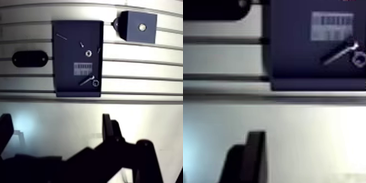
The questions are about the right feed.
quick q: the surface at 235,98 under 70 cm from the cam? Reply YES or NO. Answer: YES
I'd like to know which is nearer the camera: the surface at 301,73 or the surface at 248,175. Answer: the surface at 248,175
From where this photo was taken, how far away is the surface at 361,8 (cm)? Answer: 50 cm
